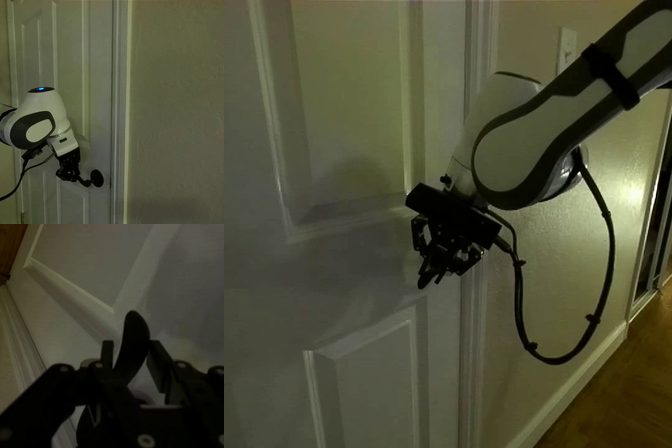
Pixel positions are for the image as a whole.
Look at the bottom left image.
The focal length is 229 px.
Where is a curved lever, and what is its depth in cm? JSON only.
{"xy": [133, 339], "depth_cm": 16.4}
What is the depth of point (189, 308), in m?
0.20
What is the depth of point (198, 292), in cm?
20.1
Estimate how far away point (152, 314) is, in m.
0.24
